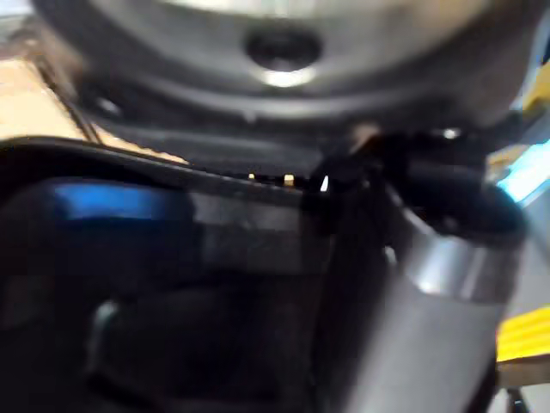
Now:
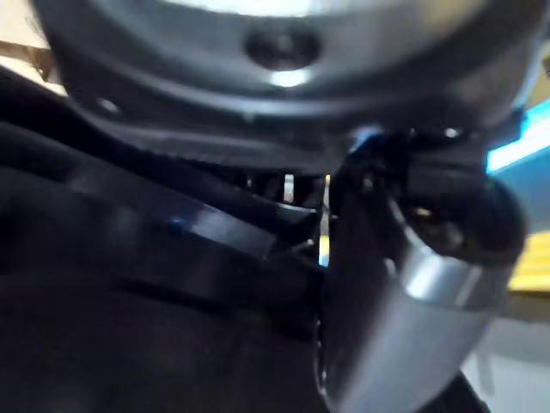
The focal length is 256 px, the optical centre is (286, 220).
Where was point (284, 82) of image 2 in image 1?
moved
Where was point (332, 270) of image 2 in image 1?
on the gripper
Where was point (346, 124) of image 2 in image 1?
on the gripper
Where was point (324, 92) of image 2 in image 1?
moved
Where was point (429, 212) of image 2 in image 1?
on the gripper
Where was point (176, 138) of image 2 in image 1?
on the gripper
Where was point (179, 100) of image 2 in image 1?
on the gripper
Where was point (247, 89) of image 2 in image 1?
moved
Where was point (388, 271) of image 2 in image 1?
on the gripper
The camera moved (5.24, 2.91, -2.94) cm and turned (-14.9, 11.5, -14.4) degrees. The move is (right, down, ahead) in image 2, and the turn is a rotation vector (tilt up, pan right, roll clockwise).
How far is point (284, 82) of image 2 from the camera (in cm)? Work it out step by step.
Match in image 1: it moved, so can't triangulate
Estimated depth ≈ 4.5 cm
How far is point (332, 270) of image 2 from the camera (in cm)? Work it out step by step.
Match in image 1: it moves with the camera, so can't triangulate
Estimated depth ≈ 7.9 cm
